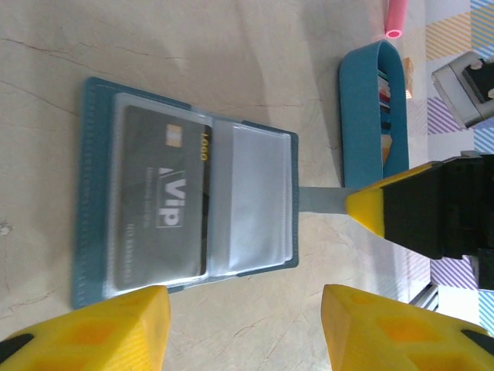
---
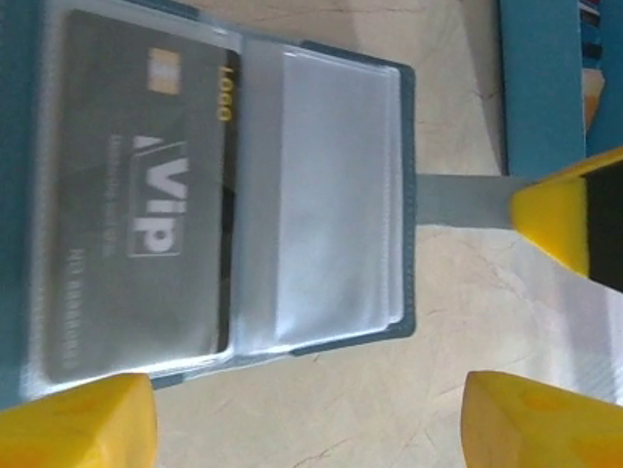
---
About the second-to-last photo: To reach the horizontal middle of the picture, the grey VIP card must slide right.
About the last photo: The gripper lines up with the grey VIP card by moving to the left.
